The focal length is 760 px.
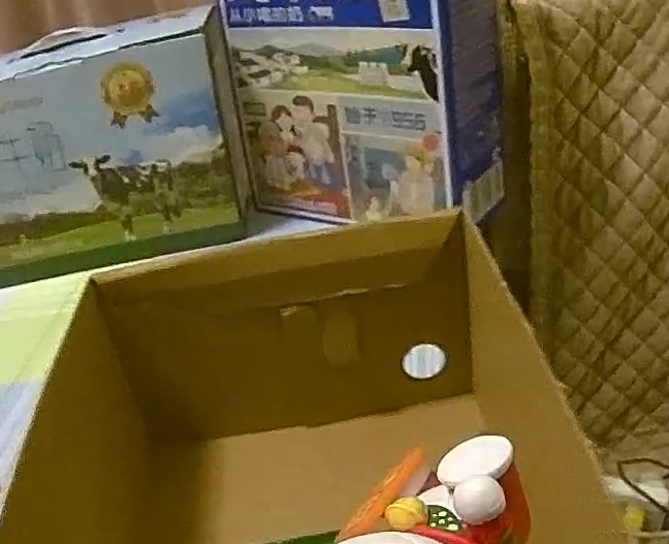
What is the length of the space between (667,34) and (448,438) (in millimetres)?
451

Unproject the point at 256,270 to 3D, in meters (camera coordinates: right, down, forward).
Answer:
(-0.042, -0.001, 0.420)

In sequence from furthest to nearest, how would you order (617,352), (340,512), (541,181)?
(617,352) → (541,181) → (340,512)

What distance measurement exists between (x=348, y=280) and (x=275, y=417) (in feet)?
0.345

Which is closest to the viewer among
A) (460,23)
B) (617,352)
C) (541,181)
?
(460,23)

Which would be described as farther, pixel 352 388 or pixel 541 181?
pixel 541 181

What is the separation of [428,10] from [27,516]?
1.441 feet

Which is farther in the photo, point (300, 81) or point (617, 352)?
point (617, 352)

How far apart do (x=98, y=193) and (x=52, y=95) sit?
0.100 m

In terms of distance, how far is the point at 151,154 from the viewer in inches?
25.98

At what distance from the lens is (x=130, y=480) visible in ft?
1.360

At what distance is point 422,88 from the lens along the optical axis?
0.588 meters

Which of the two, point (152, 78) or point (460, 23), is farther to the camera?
point (152, 78)

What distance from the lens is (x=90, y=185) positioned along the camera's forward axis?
0.669 m

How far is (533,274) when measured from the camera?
0.740 meters

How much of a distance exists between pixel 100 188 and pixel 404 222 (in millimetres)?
358

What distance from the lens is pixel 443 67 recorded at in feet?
1.868

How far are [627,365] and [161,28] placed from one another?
568mm

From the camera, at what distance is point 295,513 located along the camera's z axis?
0.415 meters

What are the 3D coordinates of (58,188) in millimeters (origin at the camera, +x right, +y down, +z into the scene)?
(-248, -81, 667)

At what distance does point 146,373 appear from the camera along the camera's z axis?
447mm

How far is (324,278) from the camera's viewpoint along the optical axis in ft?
1.391

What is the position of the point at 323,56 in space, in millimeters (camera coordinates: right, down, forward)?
(-11, -178, 623)
